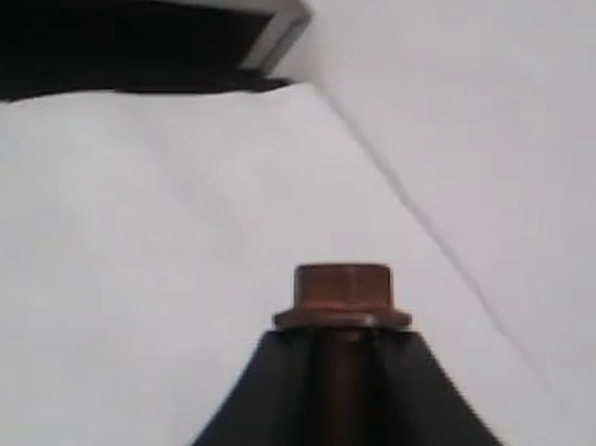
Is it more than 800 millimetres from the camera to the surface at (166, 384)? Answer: no
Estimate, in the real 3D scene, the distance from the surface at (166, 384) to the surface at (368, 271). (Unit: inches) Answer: approximately 15.4 inches
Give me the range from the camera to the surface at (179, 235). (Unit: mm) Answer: approximately 573 millimetres
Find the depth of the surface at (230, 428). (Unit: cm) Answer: approximately 9.0 centimetres
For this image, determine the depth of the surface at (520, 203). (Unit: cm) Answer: approximately 73.1 centimetres
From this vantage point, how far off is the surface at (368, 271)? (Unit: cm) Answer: approximately 11.5 centimetres
